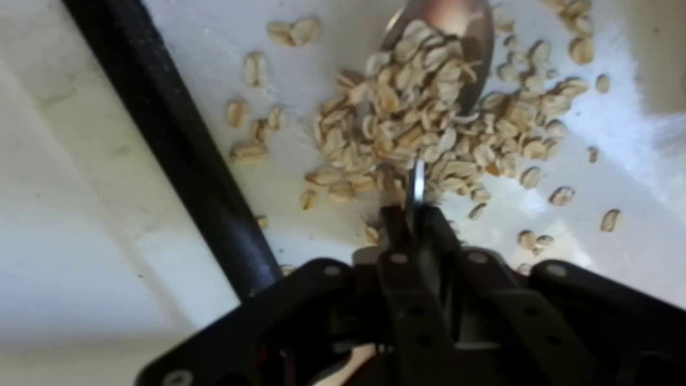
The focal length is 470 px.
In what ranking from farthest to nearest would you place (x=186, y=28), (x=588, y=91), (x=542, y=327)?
(x=588, y=91) > (x=186, y=28) > (x=542, y=327)

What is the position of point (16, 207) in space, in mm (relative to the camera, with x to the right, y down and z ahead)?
(-109, 5, 154)

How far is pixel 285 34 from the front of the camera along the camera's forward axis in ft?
0.45

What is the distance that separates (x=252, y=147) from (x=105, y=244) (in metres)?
0.06

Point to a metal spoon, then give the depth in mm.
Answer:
(464, 8), 137 mm

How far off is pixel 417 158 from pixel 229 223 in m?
0.07

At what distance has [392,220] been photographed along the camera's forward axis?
157 millimetres

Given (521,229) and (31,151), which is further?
(521,229)

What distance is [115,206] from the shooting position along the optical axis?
15.6 cm

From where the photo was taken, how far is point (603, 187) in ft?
0.57

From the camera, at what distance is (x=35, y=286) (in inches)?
6.70

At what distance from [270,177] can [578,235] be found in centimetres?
12.0

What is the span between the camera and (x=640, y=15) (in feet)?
0.47

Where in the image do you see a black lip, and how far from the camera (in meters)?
(165, 115), 0.141 meters

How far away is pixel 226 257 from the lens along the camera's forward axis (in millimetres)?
165

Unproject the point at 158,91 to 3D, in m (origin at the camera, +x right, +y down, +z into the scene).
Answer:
(-0.055, -0.030, 0.137)

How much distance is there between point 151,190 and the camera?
0.503ft

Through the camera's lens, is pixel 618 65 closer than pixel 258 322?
No

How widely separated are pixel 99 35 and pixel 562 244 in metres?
0.18
